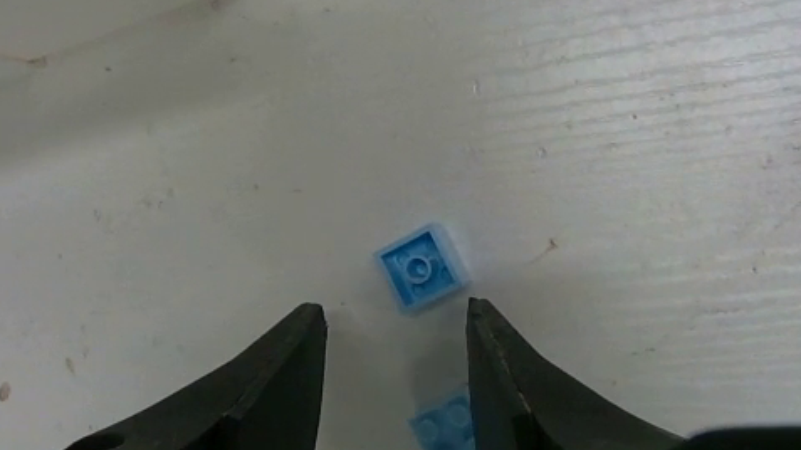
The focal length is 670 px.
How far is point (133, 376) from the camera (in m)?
0.179
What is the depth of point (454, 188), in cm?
15.8
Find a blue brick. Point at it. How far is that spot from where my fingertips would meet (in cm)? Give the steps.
Where the fingertips would meet: at (394, 317), depth ≈ 14.9 cm
Blue brick: at (424, 269), depth ≈ 15.4 cm
Forward = object depth − fingertip depth = 15.4 − 14.9 = 0.5 cm
Right of the fingertips ≈ 0.7 cm
Down from the fingertips ≈ -1.0 cm
Total distance = √(forward² + right² + down²) = √(0.5² + 0.7² + (-1.0)²) = 1.3 cm
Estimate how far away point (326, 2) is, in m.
0.164
